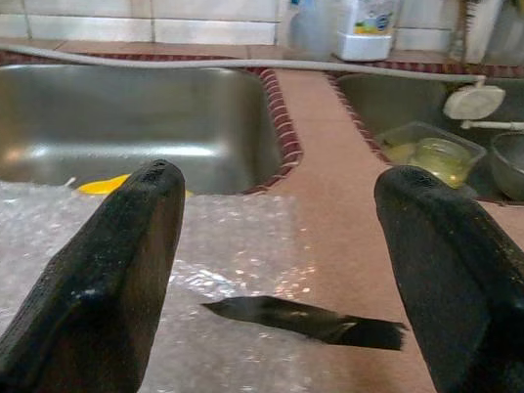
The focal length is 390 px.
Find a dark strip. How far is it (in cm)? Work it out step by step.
Pixel: (307, 320)
Endpoints: (301, 333), (307, 304)
Apparent size = sqrt((307 - 301)^2 + (333 - 304)^2) = 30 px
Real size: about 1.5 cm
Depth = focal length * real size / apparent size = 390 * 1.5 / 30 = 19.5 cm
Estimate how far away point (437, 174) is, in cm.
38.0
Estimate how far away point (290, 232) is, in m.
0.237
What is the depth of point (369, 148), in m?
0.355
